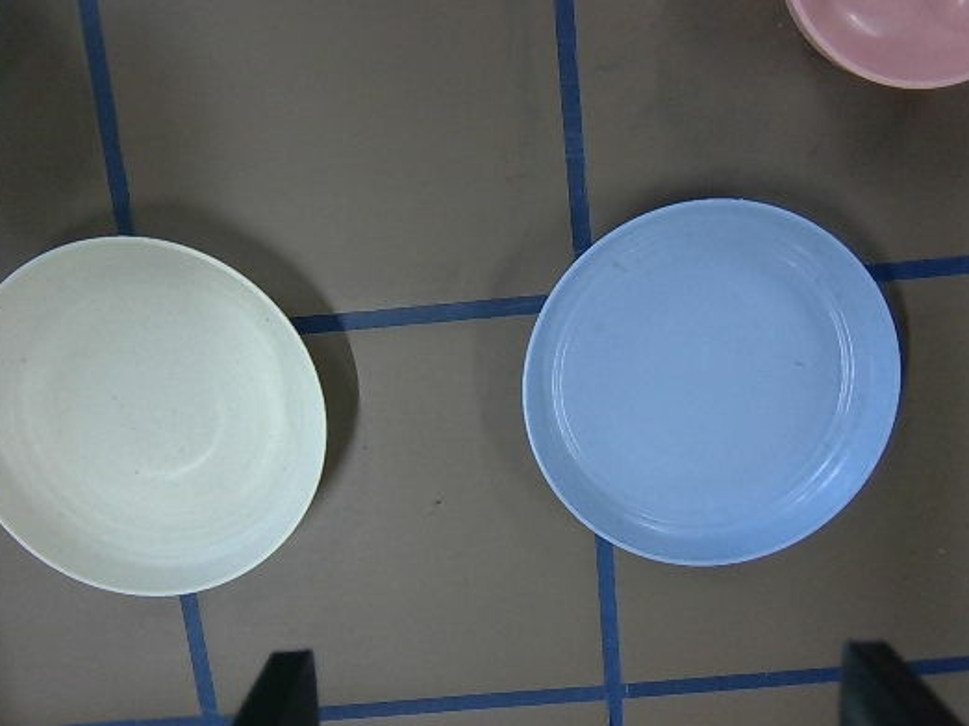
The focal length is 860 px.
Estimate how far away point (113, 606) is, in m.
0.51
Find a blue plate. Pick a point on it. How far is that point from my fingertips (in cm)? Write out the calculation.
Where the fingertips would meet: pixel (574, 671), depth: about 16.0 cm
Blue plate: pixel (714, 373), depth: about 47.9 cm
Ahead = object depth - fingertip depth = 47.9 - 16.0 = 31.9 cm
Right of the fingertips: about 9.9 cm
Down from the fingertips: about -4.7 cm
Straight-line distance = sqrt(ahead^2 + right^2 + down^2) = sqrt(31.9^2 + 9.9^2 + (-4.7)^2) = 33.7 cm
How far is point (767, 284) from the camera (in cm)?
46.8
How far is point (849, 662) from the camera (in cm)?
14.4
